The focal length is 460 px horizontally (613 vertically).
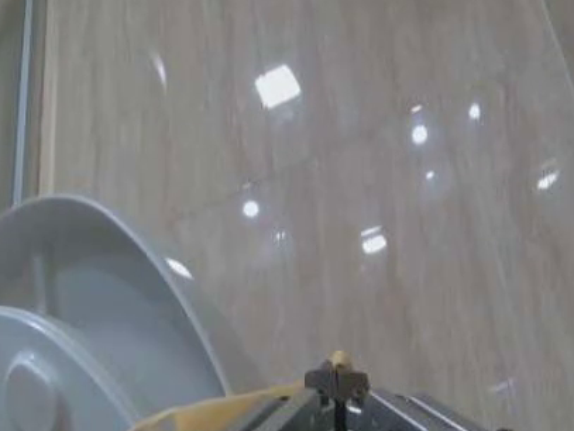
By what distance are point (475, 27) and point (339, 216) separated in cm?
29.4

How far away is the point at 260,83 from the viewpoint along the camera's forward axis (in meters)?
0.901

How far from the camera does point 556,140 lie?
22.04 inches

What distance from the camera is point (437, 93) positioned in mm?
677

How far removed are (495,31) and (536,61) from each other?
0.074m

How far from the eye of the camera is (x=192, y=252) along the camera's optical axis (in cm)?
87.2

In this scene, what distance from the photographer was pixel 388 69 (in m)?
0.761

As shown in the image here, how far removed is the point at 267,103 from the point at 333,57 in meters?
0.141

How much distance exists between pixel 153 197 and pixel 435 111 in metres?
0.567

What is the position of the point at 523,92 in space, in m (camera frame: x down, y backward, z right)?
(-0.125, -0.602, 0.319)

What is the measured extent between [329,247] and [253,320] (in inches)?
6.49

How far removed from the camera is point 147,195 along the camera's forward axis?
95.5 centimetres

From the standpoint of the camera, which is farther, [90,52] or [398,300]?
[90,52]

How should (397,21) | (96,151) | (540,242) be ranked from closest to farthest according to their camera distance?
(540,242), (397,21), (96,151)

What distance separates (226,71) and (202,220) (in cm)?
24.0

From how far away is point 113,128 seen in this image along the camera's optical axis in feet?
3.444

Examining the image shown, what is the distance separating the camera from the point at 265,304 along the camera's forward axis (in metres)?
0.768

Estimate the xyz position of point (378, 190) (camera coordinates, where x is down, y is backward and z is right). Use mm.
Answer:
(-28, -685, 137)

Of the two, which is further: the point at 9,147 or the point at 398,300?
the point at 9,147

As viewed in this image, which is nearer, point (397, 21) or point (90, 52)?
point (397, 21)

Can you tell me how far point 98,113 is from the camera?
1085 millimetres

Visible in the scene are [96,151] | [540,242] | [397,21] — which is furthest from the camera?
[96,151]

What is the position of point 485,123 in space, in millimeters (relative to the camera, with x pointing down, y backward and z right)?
(-97, -626, 277)
